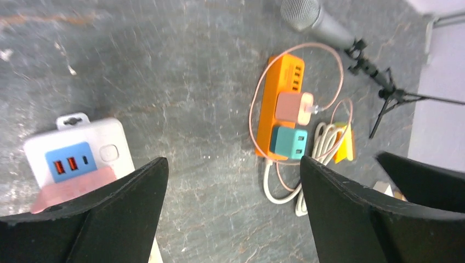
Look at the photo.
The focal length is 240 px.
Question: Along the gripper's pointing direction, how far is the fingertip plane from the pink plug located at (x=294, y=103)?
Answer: About 0.155 meters.

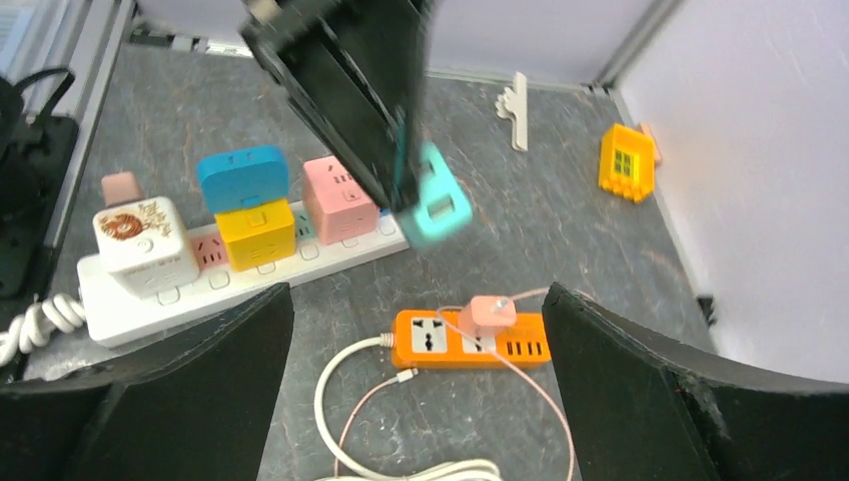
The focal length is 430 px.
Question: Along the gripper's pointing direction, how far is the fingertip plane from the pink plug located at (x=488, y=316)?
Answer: About 0.111 meters.

